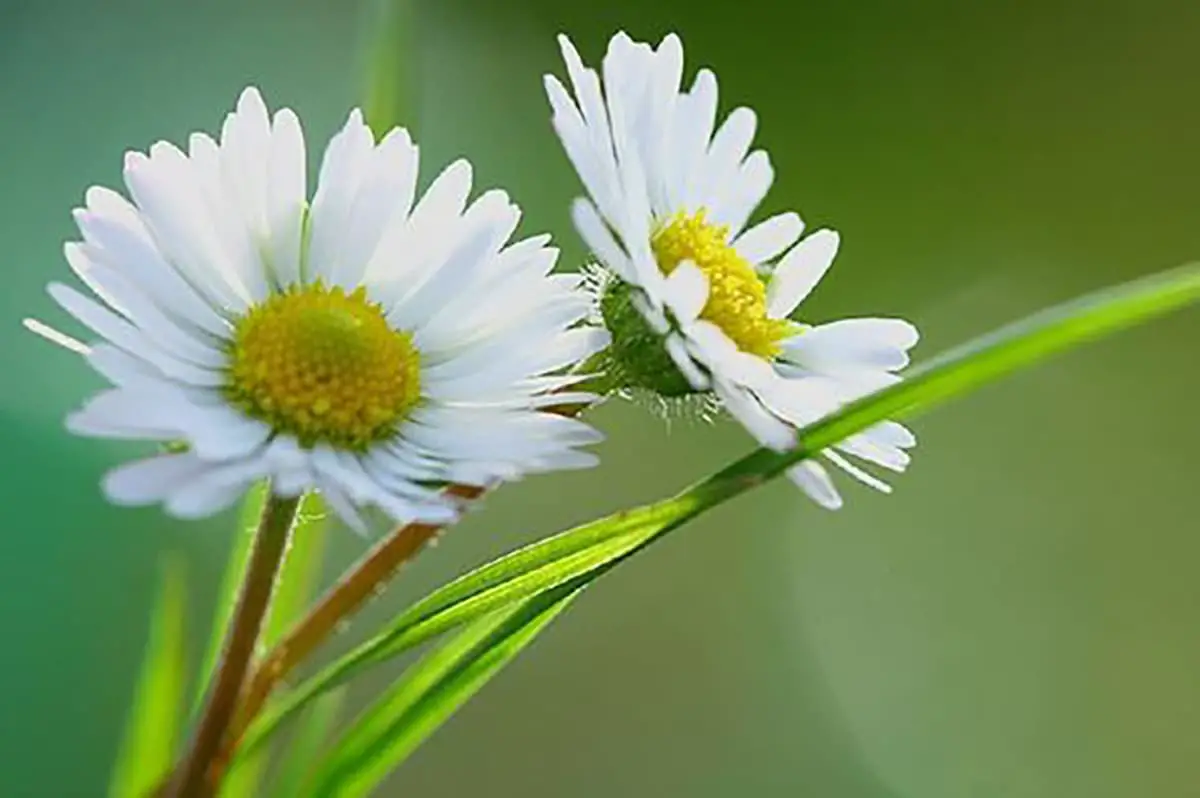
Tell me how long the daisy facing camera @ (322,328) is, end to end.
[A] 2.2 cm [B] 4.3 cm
A
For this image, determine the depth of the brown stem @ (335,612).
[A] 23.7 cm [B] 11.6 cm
B
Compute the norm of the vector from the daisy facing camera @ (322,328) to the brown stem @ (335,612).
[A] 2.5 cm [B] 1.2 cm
B
